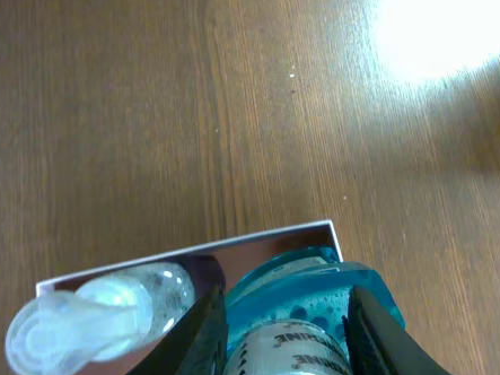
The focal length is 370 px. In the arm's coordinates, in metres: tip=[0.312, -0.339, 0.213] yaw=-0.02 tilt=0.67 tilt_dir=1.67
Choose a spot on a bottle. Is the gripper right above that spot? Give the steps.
Bottle: at (72, 328)
Spot straight below the gripper: (287, 305)
Offset right in the image ≈ -0.095 m
Offset up in the image ≈ -0.018 m
Image right, in the arm's axes = (cos(yaw), sin(yaw)) = (cos(-0.02), sin(-0.02)) = (1.000, -0.020)
Image up, in the arm's axes = (-sin(yaw), cos(yaw)) = (0.020, 1.000)
Move = offset right · image right + offset up · image up = -0.095 · (1.000, -0.020) + (-0.018) · (0.020, 1.000) = (-0.095, -0.016) m
Goal = tip + move = (0.312, -0.339) + (-0.095, -0.016) = (0.217, -0.355) m
Length of the move = √((-0.095)² + (-0.016)²) = 0.096 m
Lined up (within 0.02 m)? 0.096 ≥ 0.02, so no
